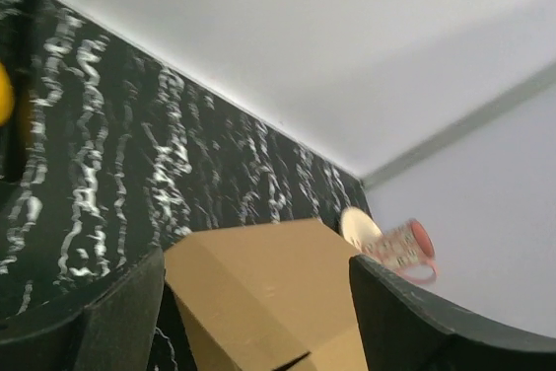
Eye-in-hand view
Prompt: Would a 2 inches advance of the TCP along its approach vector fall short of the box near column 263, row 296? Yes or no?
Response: yes

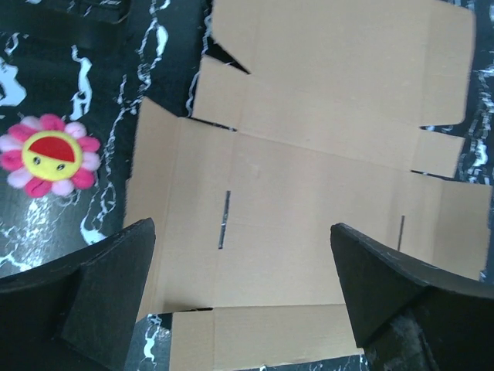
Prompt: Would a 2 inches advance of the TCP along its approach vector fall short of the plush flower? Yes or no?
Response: yes

